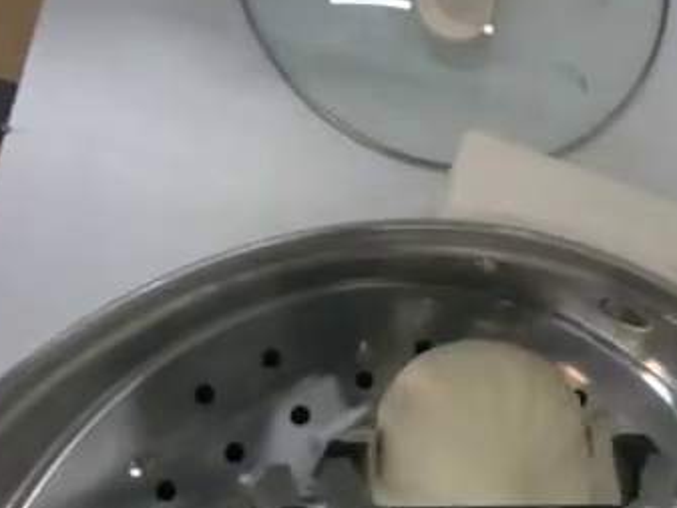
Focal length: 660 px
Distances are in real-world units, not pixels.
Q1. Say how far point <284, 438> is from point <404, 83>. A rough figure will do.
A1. 25 cm.

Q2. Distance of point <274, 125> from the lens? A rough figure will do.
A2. 41 cm.

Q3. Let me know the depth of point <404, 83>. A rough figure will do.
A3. 42 cm.

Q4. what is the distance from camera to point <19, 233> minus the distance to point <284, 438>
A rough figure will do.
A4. 15 cm.

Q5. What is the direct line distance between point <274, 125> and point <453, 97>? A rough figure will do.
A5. 11 cm.

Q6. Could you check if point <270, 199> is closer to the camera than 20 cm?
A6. No.

